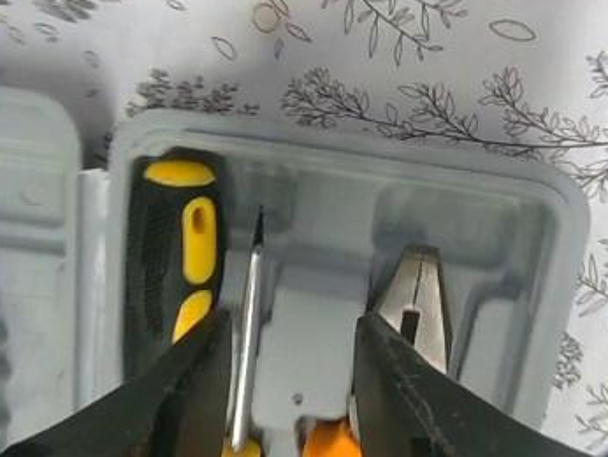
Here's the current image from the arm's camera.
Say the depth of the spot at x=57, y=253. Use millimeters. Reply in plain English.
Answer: From the viewpoint of this photo, the spot at x=57, y=253 is 204 mm away.
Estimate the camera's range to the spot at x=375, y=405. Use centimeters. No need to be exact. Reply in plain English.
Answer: From the viewpoint of this photo, the spot at x=375, y=405 is 12 cm away.
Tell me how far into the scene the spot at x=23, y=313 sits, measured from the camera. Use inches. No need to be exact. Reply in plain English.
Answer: The distance from the camera to the spot at x=23, y=313 is 8 in.
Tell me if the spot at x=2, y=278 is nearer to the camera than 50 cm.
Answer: yep
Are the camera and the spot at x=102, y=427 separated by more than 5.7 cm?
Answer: yep
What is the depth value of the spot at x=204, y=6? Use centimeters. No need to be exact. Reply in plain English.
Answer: The distance between the lens and the spot at x=204, y=6 is 19 cm.
